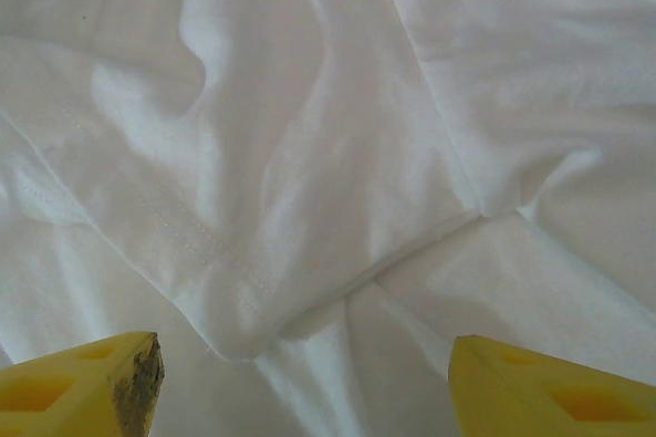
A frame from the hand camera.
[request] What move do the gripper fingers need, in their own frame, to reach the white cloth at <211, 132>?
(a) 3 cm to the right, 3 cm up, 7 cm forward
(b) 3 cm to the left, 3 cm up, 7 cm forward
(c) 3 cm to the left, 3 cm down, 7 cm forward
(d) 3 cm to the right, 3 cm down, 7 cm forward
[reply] b
